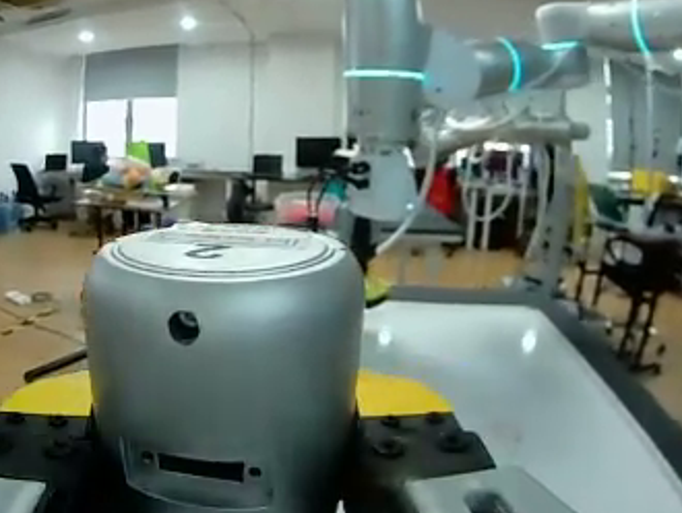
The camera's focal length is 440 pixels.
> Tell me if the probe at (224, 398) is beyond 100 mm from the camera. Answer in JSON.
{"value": false}
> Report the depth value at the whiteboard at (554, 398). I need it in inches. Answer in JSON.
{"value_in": 17.6}
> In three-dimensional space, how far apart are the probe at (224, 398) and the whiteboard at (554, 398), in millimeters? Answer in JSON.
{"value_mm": 490}
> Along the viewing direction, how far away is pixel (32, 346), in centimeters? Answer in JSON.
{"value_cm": 180.9}
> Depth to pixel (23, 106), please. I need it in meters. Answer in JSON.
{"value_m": 4.096}
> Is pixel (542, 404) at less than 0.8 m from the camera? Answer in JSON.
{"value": true}
